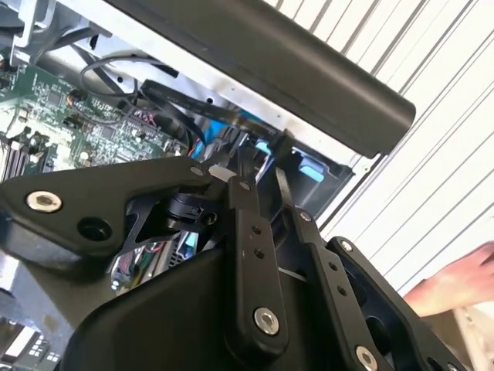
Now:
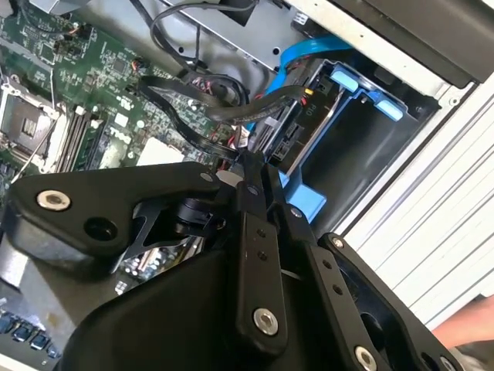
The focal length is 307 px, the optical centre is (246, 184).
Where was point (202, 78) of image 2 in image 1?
[144, 111]
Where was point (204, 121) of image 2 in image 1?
[150, 150]
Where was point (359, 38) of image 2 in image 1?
[276, 117]
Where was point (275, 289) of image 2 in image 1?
on the gripper
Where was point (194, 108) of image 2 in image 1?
[138, 139]
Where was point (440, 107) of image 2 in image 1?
[354, 174]
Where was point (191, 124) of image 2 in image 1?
[137, 153]
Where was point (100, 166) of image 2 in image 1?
hidden
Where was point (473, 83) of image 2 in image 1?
[380, 155]
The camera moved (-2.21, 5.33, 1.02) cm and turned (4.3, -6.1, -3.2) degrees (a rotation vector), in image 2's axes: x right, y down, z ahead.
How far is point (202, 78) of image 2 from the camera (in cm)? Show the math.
In image 1: (144, 111)
Lens distortion: small
With the camera's turn undone = (144, 111) rotated by (-4.3, 6.1, 3.2) degrees = (184, 132)
Disparity in y = 132 - 78 = 54 px
Pixels from centre = 132 - 184 = -52 px
Depth = (focal length * move down - pixels from centre * move ahead) / disparity = (307 * 5.33 - (-52) * 1.02) / 54 = (1636.31 - (-53.04)) / 54 = 1689.35 / 54 = 31.3 cm
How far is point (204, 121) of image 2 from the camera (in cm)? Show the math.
In image 1: (150, 150)
Lens distortion: small
With the camera's turn undone = (150, 150) rotated by (-4.3, 6.1, 3.2) degrees = (187, 170)
Disparity in y = 170 - 121 = 49 px
Pixels from centre = 170 - 184 = -14 px
Depth = (focal length * move down - pixels from centre * move ahead) / disparity = (307 * 5.33 - (-14) * 1.02) / 49 = (1636.31 - (-14.28)) / 49 = 1650.59 / 49 = 33.7 cm
